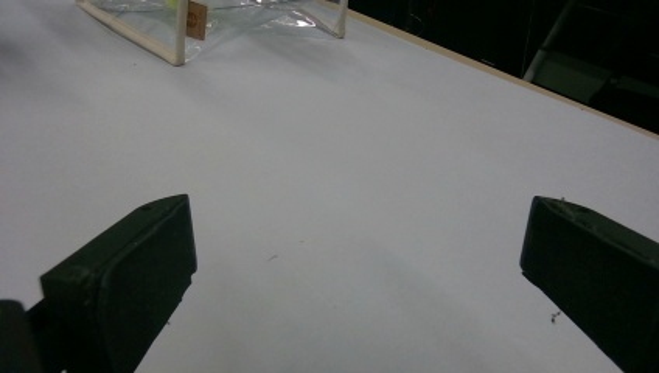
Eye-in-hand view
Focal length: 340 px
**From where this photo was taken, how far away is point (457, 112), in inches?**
Approximately 13.1 in.

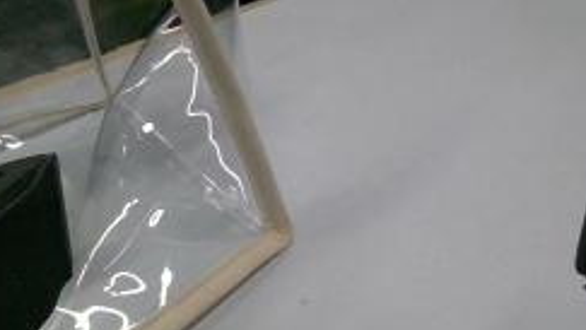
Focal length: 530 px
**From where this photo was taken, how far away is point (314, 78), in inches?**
Approximately 15.3 in.

